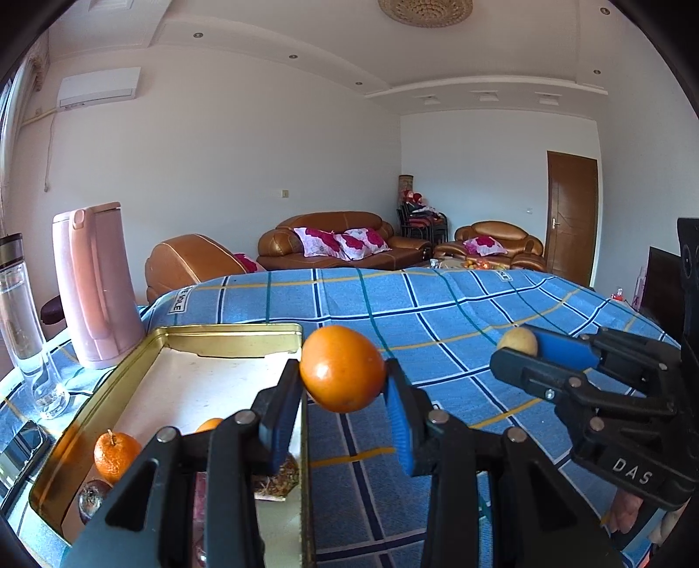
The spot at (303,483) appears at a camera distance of 4.6 inches.
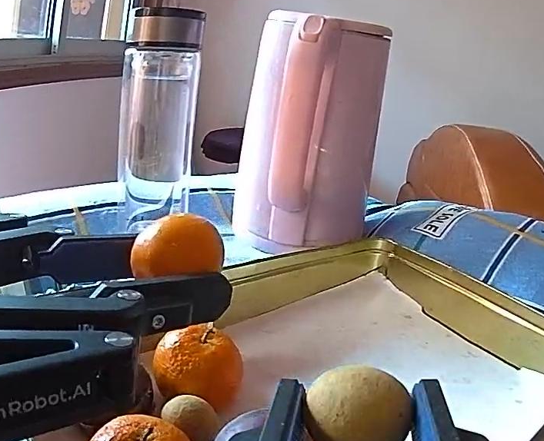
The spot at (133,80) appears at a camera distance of 14.3 inches.
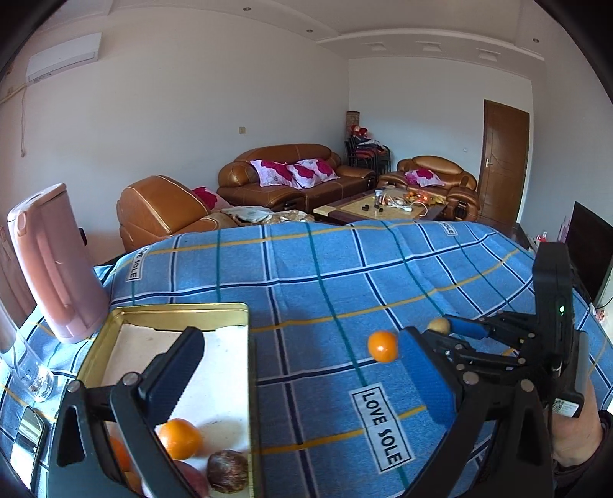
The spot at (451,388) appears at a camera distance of 2.5 inches.
